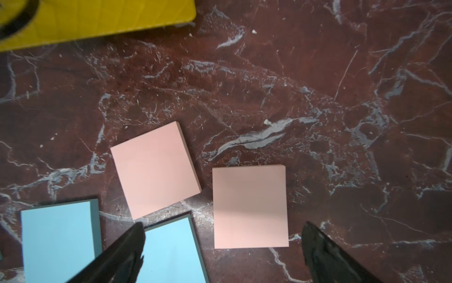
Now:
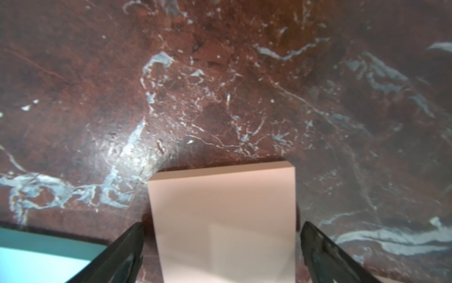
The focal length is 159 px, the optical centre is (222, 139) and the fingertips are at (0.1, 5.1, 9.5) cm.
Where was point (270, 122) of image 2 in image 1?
[159, 104]
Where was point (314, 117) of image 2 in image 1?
[179, 94]
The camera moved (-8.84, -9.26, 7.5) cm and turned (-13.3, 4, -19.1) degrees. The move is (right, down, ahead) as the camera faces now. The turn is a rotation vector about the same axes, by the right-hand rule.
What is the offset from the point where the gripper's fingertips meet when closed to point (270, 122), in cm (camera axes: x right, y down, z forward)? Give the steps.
Match in image 1: (159, 104)
Lens distortion: small
Corrected for the turn = (159, 104) rotated by (13.3, -4, 19.1) degrees = (162, 37)
Parallax in x = 162 - 270 = -108 px
Pixels from centre = 162 - 222 = -60 px
Depth = (focal length · move right - pixels from centre · move ahead) / parallax = (159 · (-8.84) - (-60) · 7.5) / (-108) = (-1405.56 - (-450)) / (-108) = -955.56 / (-108) = 8.8 cm
Right of the camera = (x - centre x) · depth / focal length = (270 - 222) · 8.8 / 159 = 2.7 cm
Down from the camera = (y - centre y) · depth / focal length = (122 - 139) · 8.8 / 159 = -0.9 cm
From the fingertips = (right, down, depth) - fingertips = (2.7, -0.9, 8.8) - (0.1, 5.1, 9.5) = (2.6, -6.0, -0.7) cm
Is that point where the fingertips would close? no
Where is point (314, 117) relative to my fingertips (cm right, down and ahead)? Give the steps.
Match in image 1: (179, 94)
Lens distortion: small
Corrected for the turn = (179, 94) rotated by (13.3, -4, 19.1) degrees = (188, 34)
Parallax in x = 188 - 314 = -126 px
Pixels from centre = 188 - 222 = -34 px
Depth = (focal length · move right - pixels from centre · move ahead) / parallax = (159 · (-8.84) - (-34) · 7.5) / (-126) = (-1405.56 - (-255)) / (-126) = -1150.56 / (-126) = 9.1 cm
Right of the camera = (x - centre x) · depth / focal length = (314 - 222) · 9.1 / 159 = 5.3 cm
Down from the camera = (y - centre y) · depth / focal length = (117 - 139) · 9.1 / 159 = -1.3 cm
From the fingertips = (right, down, depth) - fingertips = (5.3, -1.3, 9.1) - (0.1, 5.1, 9.5) = (5.2, -6.4, -0.4) cm
Is that point where the fingertips would close? no
